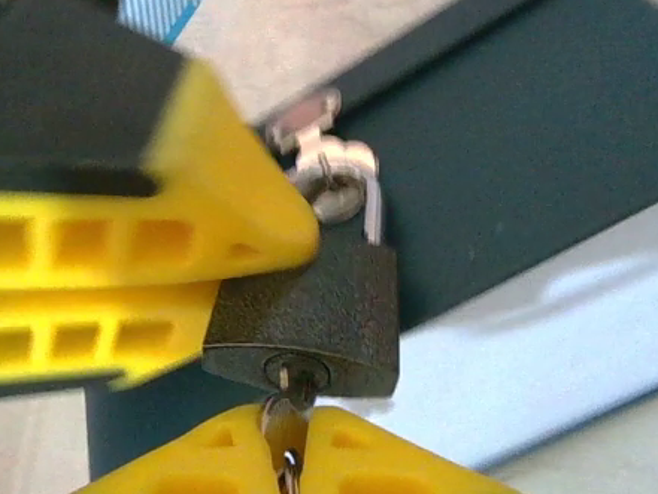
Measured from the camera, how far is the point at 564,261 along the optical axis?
4.62 inches

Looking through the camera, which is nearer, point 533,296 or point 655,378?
point 533,296

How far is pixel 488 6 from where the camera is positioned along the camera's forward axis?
146 mm

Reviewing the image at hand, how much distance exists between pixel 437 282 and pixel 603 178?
3.7cm

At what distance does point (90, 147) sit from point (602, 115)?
0.101 meters

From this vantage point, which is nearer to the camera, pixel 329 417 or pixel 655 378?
pixel 329 417

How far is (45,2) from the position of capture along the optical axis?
0.262 ft

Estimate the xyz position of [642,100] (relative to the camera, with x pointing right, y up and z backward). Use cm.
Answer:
(6.2, 2.9, -12.0)

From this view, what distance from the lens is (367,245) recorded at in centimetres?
10.8

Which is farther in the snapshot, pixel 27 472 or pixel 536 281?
pixel 27 472

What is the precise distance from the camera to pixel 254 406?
91 millimetres

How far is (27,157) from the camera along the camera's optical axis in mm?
67

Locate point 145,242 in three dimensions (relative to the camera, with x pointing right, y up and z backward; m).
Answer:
(-0.028, 0.001, -0.087)

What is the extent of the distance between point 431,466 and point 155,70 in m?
0.064

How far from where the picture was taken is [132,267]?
0.086 m

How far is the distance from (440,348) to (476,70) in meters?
0.066

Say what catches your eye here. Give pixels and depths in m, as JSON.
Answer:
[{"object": "keyhole", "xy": [293, 373], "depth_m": 0.096}, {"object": "dark padlock", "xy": [327, 300], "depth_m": 0.098}, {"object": "key", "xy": [287, 445], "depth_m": 0.079}]

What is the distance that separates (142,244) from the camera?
87mm
